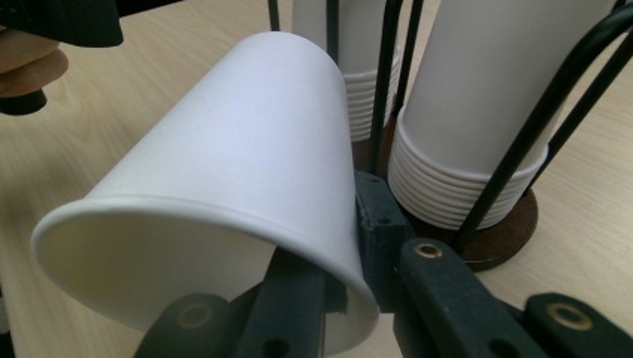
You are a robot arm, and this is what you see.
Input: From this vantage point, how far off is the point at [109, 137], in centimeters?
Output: around 26.3 cm
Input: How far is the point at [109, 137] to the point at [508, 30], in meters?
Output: around 0.280 m
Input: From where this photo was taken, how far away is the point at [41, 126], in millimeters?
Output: around 276 mm
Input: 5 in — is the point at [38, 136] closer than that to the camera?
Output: nope
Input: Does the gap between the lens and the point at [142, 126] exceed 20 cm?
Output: yep
